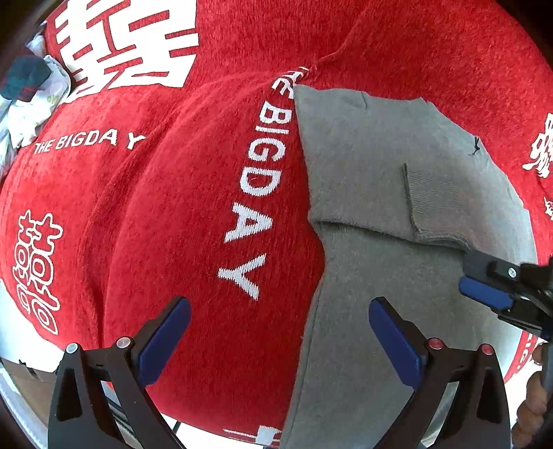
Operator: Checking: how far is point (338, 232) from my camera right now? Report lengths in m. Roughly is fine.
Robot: 0.16
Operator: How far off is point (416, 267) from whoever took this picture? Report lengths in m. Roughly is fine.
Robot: 0.16
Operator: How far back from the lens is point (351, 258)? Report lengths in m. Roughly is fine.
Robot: 0.16
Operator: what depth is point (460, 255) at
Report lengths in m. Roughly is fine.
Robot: 0.16
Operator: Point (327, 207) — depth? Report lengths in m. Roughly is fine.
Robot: 0.16
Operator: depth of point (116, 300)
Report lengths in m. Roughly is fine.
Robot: 0.16
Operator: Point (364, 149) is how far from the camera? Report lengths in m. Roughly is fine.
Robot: 0.18
